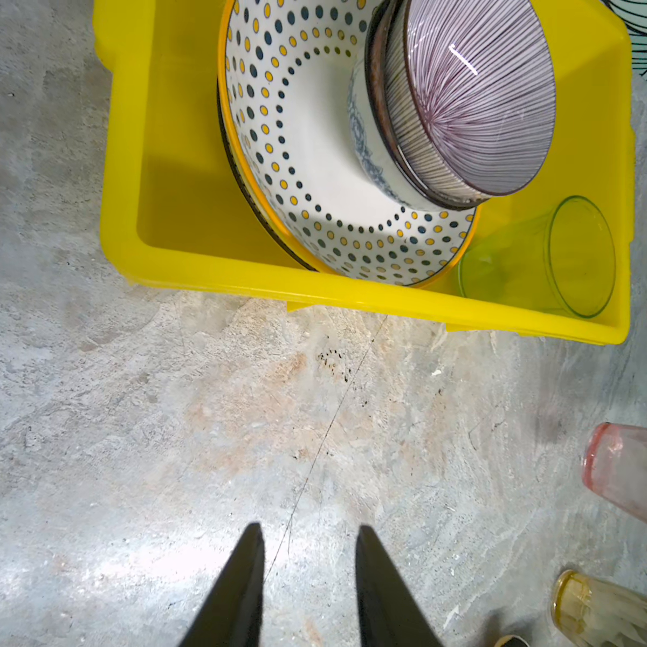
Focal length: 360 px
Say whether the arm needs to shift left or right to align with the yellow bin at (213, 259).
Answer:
Confirmed: left.
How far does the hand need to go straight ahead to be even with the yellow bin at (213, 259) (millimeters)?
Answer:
81 mm forward.
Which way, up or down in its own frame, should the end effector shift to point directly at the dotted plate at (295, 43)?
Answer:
Shift up.
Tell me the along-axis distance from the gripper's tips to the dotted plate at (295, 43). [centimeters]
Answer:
22.1 cm forward.
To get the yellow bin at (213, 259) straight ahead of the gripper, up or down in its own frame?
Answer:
Shift up.
